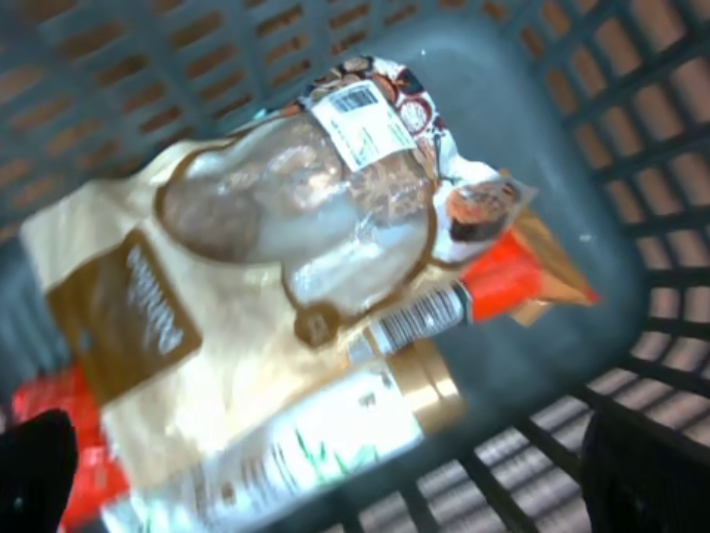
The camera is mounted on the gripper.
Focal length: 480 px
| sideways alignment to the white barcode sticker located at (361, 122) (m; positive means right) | +0.021 |
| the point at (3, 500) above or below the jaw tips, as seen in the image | below |
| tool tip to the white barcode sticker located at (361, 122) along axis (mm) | 185 |
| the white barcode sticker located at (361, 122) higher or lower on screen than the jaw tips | higher |
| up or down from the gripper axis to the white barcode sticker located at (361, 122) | up |
